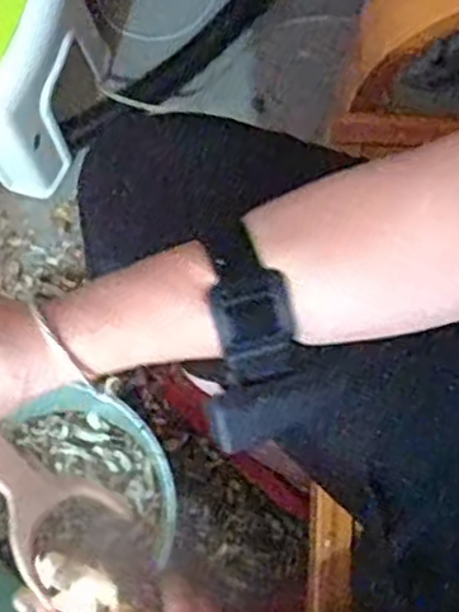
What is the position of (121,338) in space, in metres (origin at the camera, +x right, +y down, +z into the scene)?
(-0.050, 0.015, 0.364)

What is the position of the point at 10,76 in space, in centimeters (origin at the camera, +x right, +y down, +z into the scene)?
(-22.5, -23.5, 81.3)

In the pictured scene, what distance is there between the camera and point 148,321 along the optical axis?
36.4 centimetres

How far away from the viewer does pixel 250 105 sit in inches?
40.43

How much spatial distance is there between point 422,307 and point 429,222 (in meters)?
0.043

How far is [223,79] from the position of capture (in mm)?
1011

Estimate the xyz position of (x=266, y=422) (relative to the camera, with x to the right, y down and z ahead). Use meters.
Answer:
(0.017, 0.056, 0.382)

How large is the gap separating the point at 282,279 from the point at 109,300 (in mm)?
79

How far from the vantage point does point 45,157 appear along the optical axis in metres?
0.900

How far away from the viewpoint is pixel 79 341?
360 millimetres

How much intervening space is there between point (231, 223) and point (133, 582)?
0.262 m

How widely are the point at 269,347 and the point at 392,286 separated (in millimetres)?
63

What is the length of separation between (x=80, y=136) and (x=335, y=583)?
24.88 inches

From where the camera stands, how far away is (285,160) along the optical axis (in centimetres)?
54.6

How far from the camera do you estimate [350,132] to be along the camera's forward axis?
62.4 cm

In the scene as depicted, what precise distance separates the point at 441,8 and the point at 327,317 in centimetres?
24.6

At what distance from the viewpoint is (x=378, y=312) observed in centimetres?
37.6

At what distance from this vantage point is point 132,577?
1.205 feet
